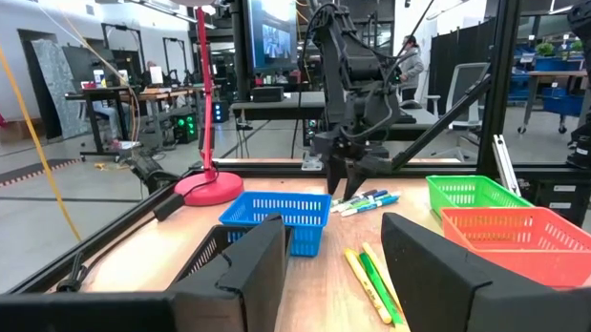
the point at (395,129) depth: 1.041 metres
the point at (262,279) depth: 0.072 metres
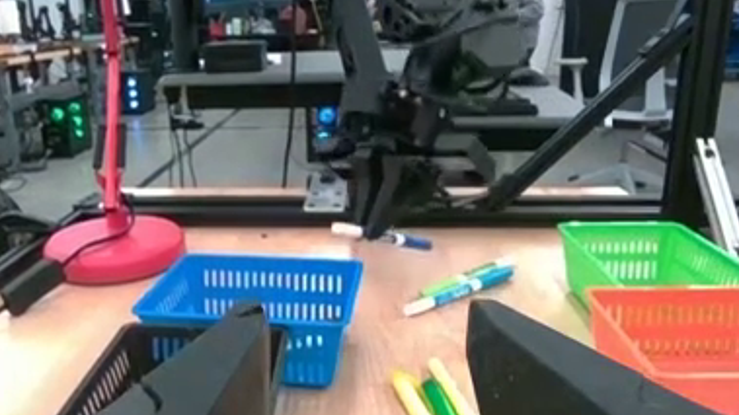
the point at (634,209) depth: 0.782 metres
the point at (677,154) depth: 0.750 metres
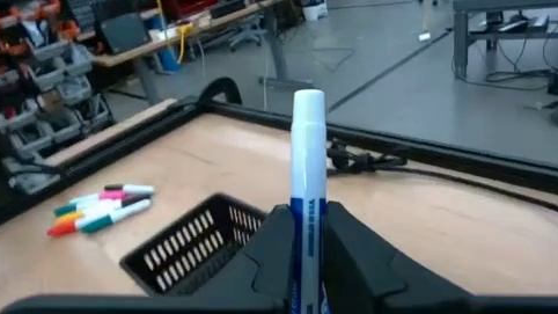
the point at (1,250) depth: 0.459 metres
the point at (246,256) depth: 0.072 metres
